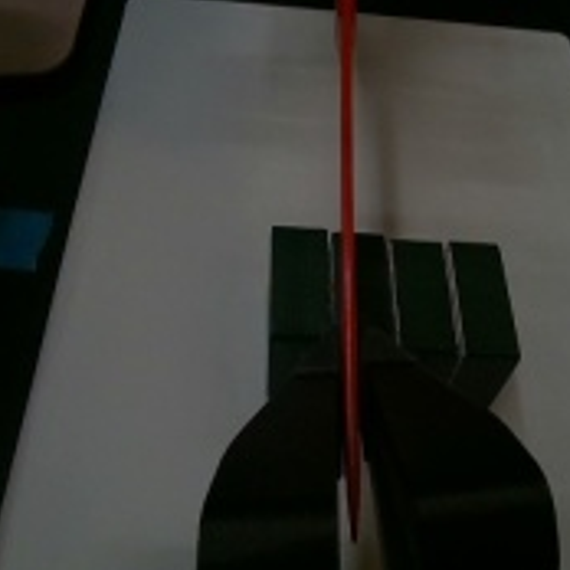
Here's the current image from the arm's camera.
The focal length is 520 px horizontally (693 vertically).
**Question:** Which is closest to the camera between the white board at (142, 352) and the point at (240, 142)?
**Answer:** The white board at (142, 352)

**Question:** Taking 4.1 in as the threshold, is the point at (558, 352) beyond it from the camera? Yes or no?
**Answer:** Yes

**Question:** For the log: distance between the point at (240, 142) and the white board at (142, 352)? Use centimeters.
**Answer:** 9.3 cm

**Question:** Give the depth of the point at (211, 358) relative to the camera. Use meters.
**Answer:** 0.209 m

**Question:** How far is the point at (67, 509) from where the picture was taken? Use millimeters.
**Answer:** 187 mm

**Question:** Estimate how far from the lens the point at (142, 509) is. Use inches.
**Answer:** 7.3 in

